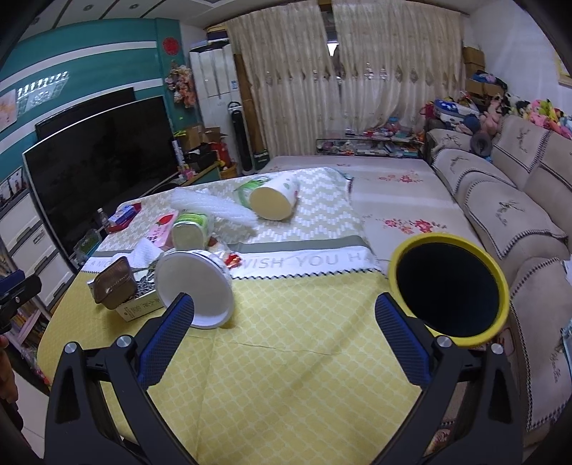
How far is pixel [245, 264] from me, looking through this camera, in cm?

~29.8 centimetres

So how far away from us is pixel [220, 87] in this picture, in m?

~2.074 metres

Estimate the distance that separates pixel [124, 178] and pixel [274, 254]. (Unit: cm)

~175.7 centimetres

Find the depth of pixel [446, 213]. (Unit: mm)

~1143 millimetres

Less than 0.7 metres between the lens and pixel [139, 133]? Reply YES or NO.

NO

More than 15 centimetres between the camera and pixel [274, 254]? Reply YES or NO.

YES

